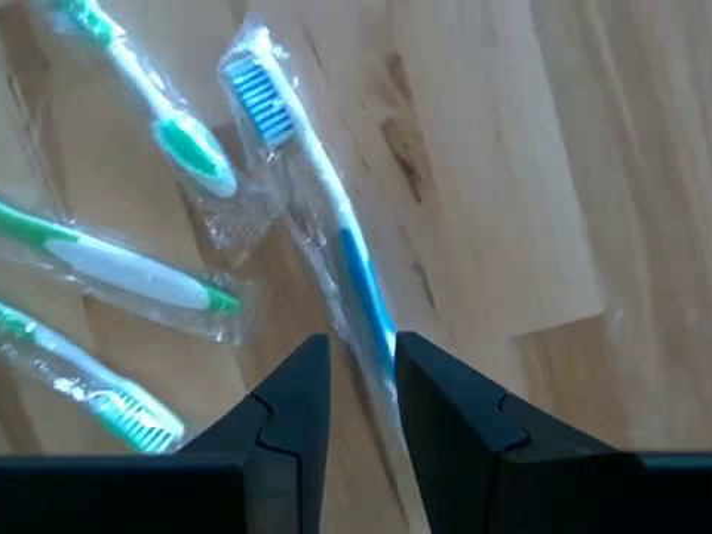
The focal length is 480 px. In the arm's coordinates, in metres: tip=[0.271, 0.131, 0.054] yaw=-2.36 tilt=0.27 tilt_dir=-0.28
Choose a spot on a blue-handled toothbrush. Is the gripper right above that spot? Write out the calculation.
Blue-handled toothbrush: at (359, 272)
Spot straight below the gripper: (377, 303)
Error right in the picture ≈ -0.006 m
Error up in the picture ≈ 0.010 m
Picture right, in the arm's axes = (cos(yaw), sin(yaw)) = (cos(-2.36), sin(-2.36)) = (-0.710, -0.704)
Picture up, in the arm's axes = (-sin(yaw), cos(yaw)) = (0.704, -0.710)
Move = error right * picture right + error up * picture up = -0.006 * (-0.710, -0.704) + 0.010 * (0.704, -0.710) = (0.011, -0.003) m
Goal = tip + move = (0.271, 0.131) + (0.011, -0.003) = (0.282, 0.128) m
Length of the move = sqrt(0.011^2 + (-0.003)^2) = 0.011 m
Lined up (within 0.02 m)? 0.011 < 0.02, so yes
